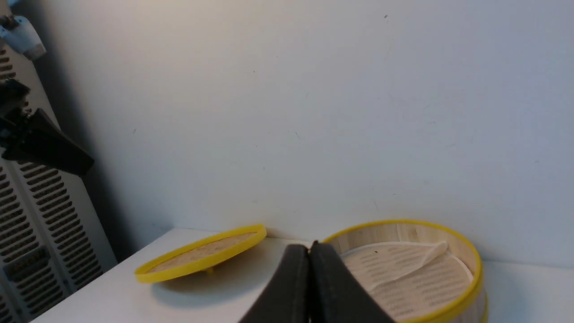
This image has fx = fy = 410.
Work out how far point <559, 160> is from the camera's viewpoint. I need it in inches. 21.3 in.
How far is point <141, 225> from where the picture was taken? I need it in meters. 1.187 m.
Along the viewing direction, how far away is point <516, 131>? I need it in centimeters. 55.5 cm.
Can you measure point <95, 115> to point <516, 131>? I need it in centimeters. 97.1 cm.
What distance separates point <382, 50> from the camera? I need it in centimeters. 60.5 cm.
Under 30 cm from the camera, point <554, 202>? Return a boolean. False
